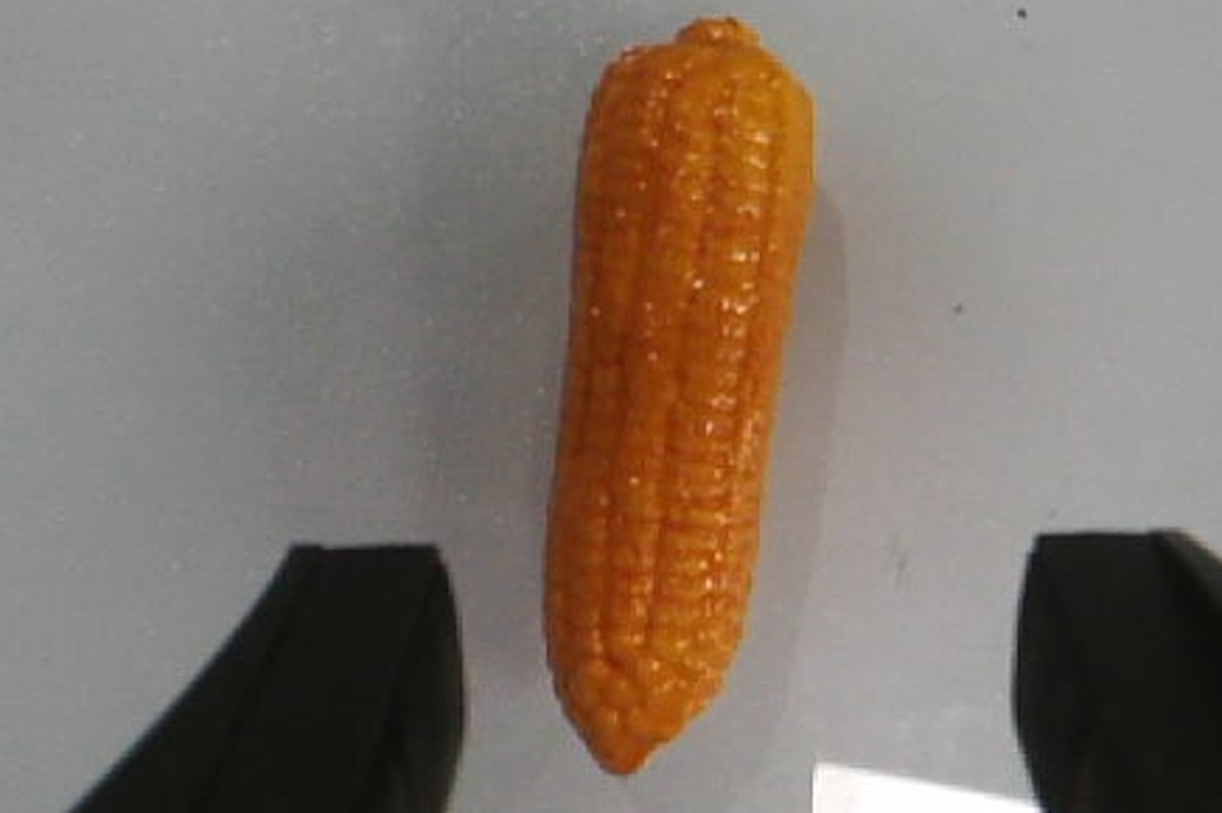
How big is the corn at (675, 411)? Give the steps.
Physical size ≈ 13.6 cm
Endpoints: (646, 758), (709, 20)
Apparent size = sqrt((709 - 646)^2 + (758 - 20)^2) = 741 px
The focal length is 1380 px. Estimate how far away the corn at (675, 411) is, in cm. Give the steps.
Depth = focal length * physical size / apparent size = 1380 * 13.6 / 741 = 25.3 cm
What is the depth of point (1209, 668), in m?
0.095
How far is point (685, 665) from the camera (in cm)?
24.5
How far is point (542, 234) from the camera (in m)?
0.289
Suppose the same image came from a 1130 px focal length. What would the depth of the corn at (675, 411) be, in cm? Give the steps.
Depth = focal length * physical size / apparent size = 1130 * 13.6 / 741 = 20.7 cm
